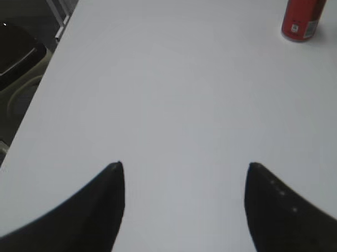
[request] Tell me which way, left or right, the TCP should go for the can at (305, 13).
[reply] right
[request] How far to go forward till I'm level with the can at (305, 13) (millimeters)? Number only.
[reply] 349
